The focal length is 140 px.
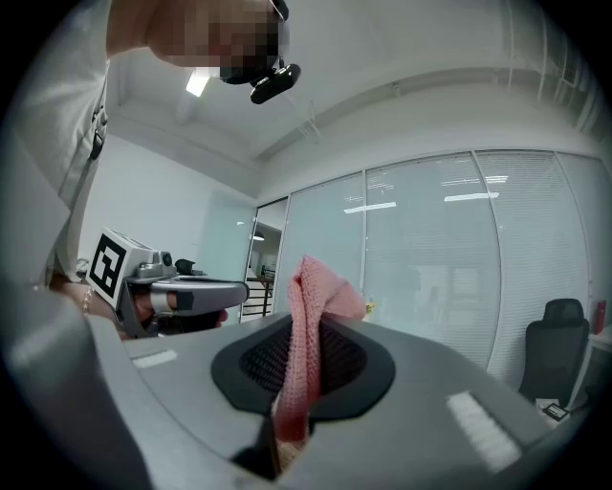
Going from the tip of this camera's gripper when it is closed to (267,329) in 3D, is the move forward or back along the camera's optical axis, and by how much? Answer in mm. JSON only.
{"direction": "back", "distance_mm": 35}

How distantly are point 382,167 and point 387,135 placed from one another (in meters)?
0.451

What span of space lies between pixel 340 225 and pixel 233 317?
230.2cm

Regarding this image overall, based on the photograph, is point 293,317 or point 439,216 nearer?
point 293,317

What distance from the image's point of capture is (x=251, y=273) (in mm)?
2490

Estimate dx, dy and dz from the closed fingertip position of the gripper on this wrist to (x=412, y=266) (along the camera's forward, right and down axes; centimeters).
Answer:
(83.1, 79.9, 14.7)

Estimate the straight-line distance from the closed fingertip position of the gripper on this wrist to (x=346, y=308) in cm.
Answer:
4.7

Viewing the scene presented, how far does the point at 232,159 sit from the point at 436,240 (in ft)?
10.319

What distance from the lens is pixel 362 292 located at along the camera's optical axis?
1.132 meters

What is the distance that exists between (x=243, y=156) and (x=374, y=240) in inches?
109.38

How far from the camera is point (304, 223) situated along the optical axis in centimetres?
174.5

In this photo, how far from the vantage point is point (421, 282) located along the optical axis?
2.864 ft

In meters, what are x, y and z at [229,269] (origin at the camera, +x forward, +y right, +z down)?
(2.223, -1.302, 0.493)

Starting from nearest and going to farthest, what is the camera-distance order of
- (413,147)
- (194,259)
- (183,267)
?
1. (413,147)
2. (183,267)
3. (194,259)

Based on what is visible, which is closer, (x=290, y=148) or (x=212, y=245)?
(x=212, y=245)

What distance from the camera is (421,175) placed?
1.004m

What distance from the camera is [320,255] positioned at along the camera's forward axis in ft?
4.882

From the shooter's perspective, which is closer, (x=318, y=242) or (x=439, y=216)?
(x=439, y=216)

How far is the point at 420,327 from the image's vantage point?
791mm

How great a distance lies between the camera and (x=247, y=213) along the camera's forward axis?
8.228 ft

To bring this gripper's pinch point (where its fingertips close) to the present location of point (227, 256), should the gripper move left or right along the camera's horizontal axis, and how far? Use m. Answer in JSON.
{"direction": "left", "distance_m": 1.318}

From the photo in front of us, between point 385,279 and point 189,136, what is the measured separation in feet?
11.199

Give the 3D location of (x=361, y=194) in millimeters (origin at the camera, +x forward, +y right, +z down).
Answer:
(1345, 542, -446)

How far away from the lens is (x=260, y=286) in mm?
2545

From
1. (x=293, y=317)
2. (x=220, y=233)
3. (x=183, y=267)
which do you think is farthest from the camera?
(x=220, y=233)

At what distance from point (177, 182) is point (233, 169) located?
3.294 ft

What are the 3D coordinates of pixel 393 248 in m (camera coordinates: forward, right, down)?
(1.060, 0.693, 0.068)
